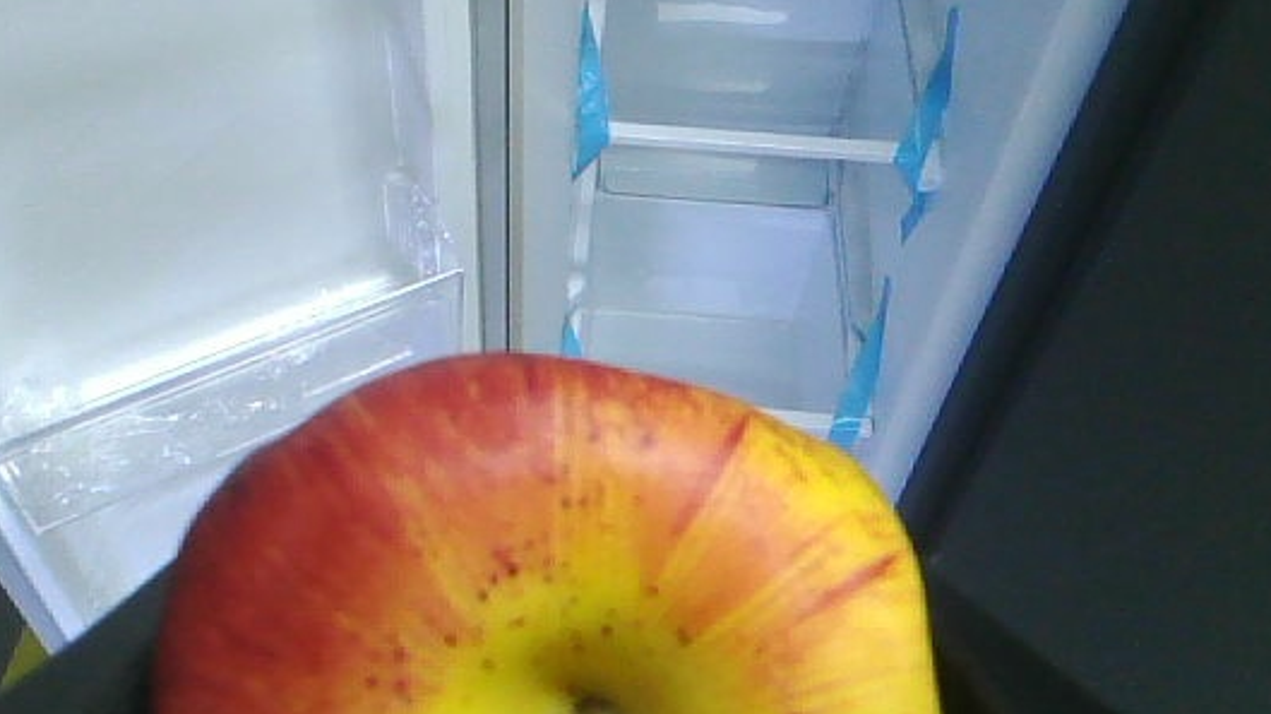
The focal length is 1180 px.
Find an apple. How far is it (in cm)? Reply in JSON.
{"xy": [544, 647], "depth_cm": 9.0}
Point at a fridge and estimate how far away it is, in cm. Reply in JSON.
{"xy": [212, 114], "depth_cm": 62.1}
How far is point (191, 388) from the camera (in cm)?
67.4
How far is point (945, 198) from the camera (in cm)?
95.0
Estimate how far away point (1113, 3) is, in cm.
70.8
